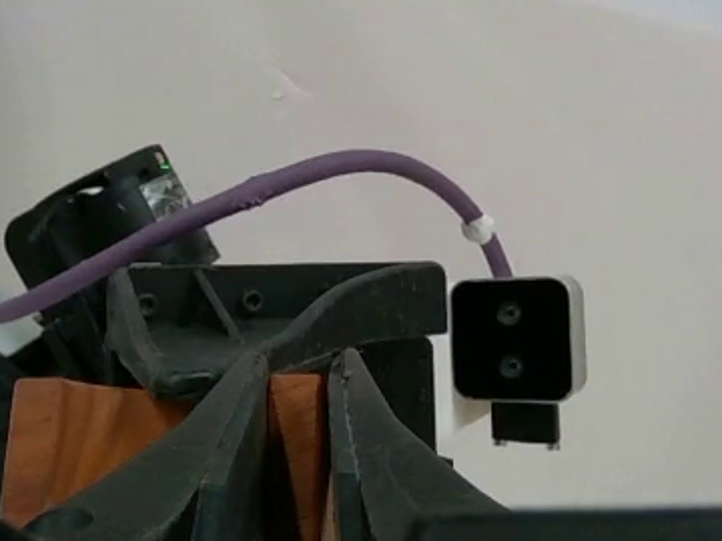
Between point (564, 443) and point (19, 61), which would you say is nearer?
point (19, 61)

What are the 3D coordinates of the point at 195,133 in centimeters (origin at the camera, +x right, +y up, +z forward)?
(-12.9, 10.7, 61.1)

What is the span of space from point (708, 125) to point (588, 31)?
126 millimetres

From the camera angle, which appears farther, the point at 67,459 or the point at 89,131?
the point at 89,131

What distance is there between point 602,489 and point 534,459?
7.3 cm

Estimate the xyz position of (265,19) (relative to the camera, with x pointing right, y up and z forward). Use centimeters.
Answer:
(-7.2, 18.9, 59.1)

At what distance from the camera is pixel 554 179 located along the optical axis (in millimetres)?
644

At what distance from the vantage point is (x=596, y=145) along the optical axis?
2.095ft

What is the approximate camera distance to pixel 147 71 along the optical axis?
0.596m

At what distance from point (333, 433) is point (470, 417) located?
0.185 metres

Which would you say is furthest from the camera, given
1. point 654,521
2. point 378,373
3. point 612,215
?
point 612,215

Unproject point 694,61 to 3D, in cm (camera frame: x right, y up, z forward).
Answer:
(25.9, 16.3, 62.4)

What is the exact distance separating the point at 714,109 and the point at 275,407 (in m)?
0.595

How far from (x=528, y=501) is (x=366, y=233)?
0.294 metres

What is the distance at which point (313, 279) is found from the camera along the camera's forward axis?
23.9cm

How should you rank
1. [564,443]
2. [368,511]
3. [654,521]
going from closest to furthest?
[654,521]
[368,511]
[564,443]

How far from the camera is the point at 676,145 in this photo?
0.643 m

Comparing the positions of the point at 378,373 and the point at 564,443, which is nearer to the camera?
the point at 378,373

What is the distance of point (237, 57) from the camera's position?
598 mm

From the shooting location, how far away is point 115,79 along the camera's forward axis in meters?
0.596

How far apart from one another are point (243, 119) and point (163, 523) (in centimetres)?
56.3

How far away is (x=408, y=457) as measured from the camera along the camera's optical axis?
0.308 feet

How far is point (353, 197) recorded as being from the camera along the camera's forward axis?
2.093 feet
